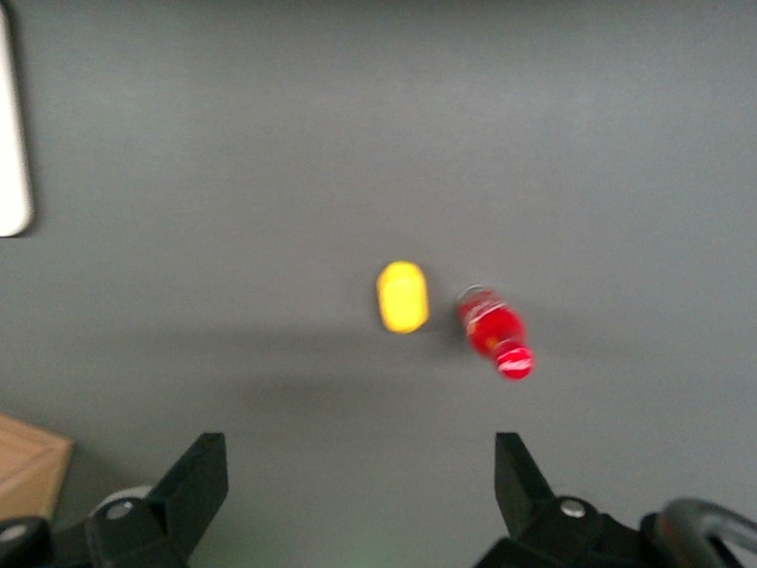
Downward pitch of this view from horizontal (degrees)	79°
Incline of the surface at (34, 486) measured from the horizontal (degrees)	83°
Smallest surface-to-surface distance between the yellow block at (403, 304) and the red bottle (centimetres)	2.8 centimeters
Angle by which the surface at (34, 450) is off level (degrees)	79°
